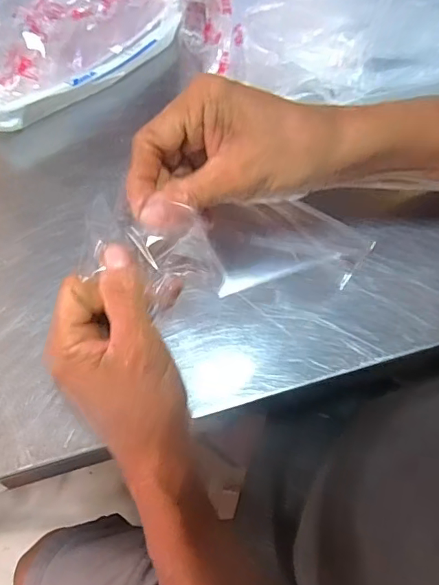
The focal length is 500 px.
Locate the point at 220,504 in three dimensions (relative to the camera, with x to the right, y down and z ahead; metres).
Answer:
(-0.004, 0.202, 0.460)

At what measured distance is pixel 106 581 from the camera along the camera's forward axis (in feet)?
1.55

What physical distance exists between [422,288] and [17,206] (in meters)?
0.32

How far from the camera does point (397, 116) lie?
0.32 metres

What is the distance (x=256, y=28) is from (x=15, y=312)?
28.2 cm

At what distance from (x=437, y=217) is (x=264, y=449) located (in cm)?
24.1

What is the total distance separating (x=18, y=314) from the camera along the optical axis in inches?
13.83

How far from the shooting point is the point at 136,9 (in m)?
0.45

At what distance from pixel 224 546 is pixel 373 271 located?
0.897ft

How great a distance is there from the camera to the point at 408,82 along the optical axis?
1.506ft

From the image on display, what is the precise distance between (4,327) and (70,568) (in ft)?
0.98

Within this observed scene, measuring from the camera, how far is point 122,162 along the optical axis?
1.373 ft

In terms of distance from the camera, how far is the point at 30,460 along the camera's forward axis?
0.31 meters

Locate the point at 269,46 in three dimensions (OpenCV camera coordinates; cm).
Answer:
(3.0, -18.5, 41.6)

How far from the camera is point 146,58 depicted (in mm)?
454

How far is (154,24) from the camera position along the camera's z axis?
18.37 inches

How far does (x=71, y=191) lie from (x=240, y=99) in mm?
178

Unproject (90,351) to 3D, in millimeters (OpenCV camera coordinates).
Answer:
(-74, 33, 264)
